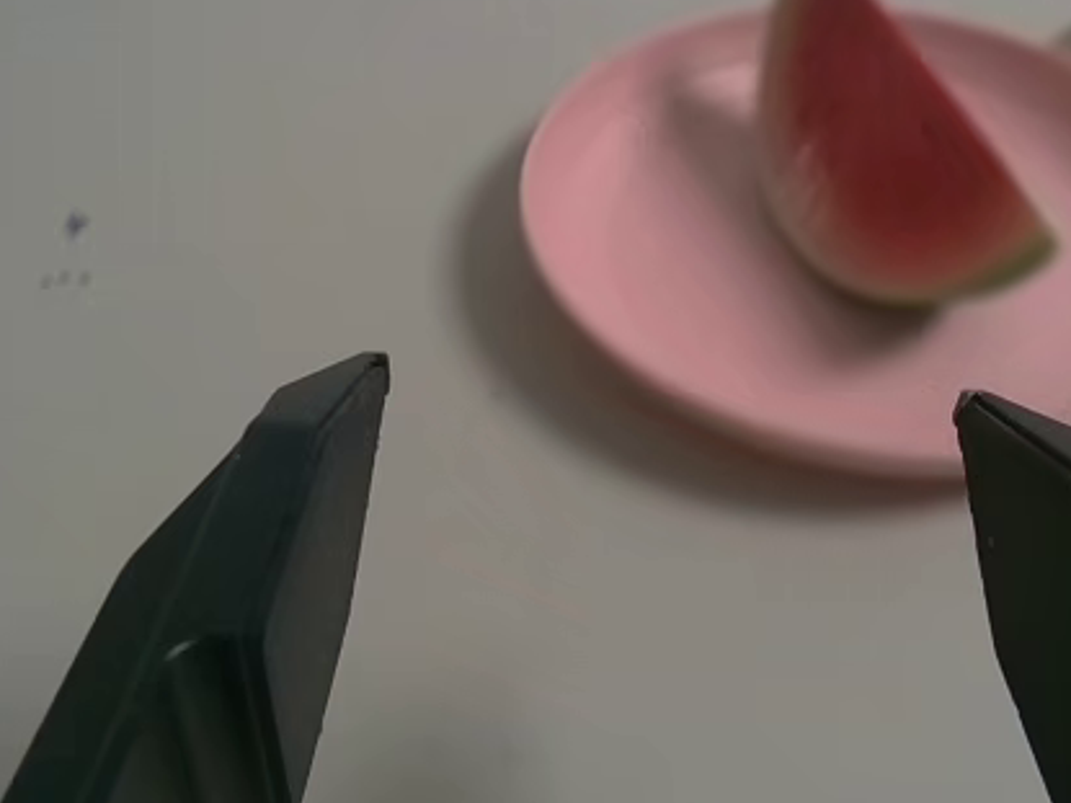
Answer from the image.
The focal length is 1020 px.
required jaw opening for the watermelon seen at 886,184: 5.4 cm
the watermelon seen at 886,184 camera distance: 26.3 cm
